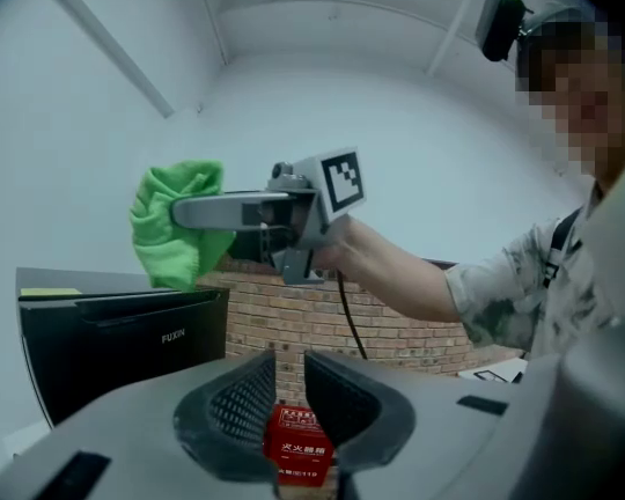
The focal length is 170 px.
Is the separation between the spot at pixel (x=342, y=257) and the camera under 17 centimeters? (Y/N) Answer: N
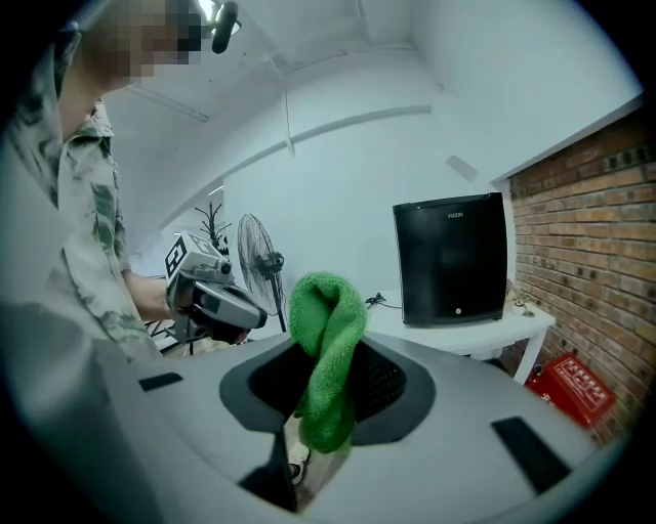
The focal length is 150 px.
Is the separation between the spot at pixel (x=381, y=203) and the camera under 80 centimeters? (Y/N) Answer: N
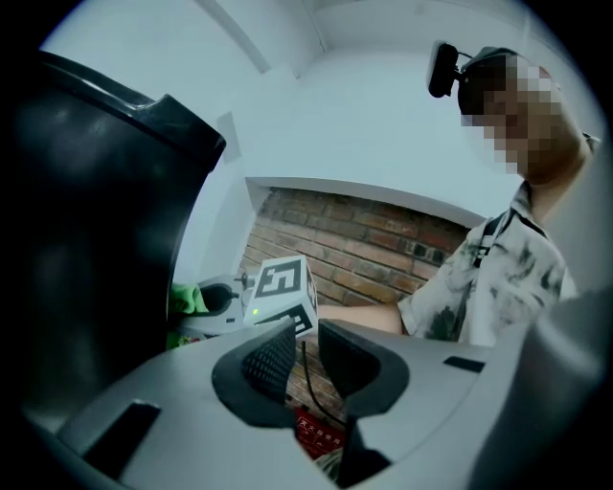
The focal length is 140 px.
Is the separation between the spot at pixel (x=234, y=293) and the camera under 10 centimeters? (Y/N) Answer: N
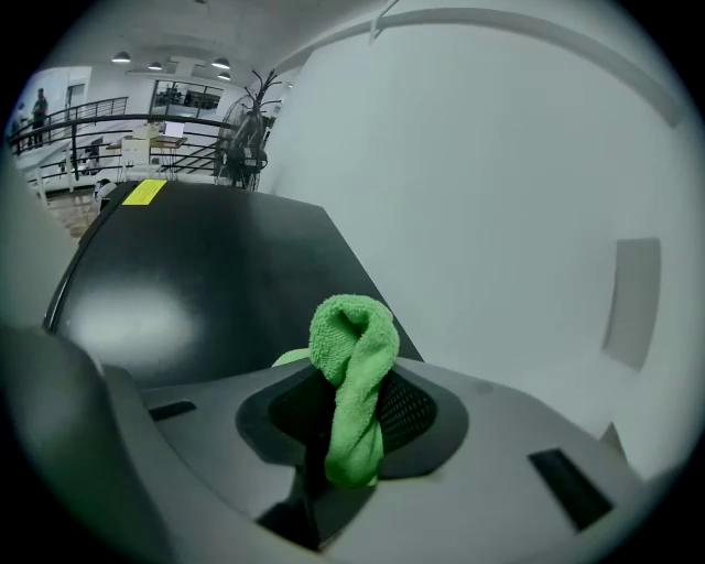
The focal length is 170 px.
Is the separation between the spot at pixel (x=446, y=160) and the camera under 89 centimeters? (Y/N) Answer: Y
